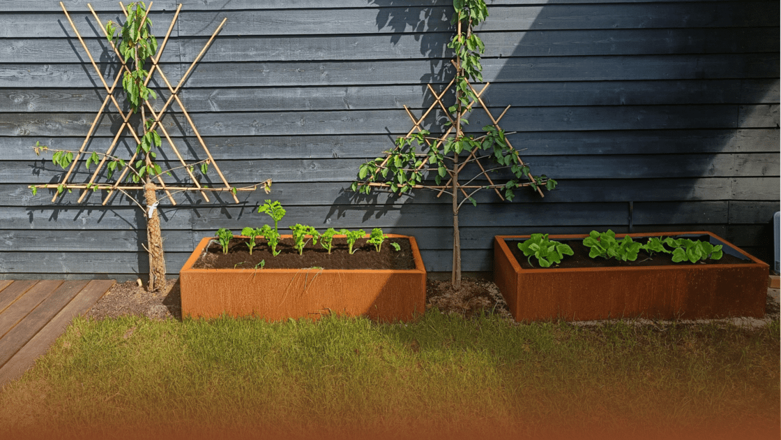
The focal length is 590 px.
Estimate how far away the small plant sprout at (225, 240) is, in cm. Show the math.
Opposite edges: (218, 229), (227, 253)
Actual span ≈ 15.6 cm
Span in pixels = √((227 - 218)² + (253 - 229)²) = 26 px
Depth = focal length × actual span / span in pixels = 590 × 15.6 / 26 = 354.0 cm
